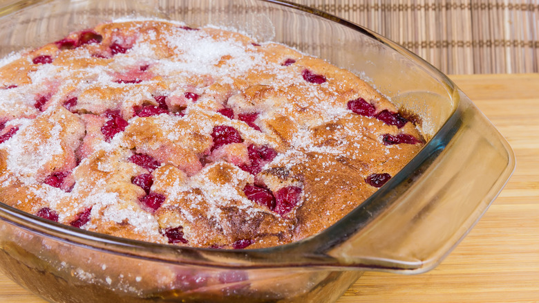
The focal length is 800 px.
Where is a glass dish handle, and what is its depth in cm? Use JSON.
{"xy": [436, 201], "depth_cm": 36.4}
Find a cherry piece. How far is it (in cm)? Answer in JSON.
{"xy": [258, 158], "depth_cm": 45.8}
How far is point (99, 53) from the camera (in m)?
0.556
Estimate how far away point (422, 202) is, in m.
0.362
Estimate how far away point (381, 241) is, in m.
0.344
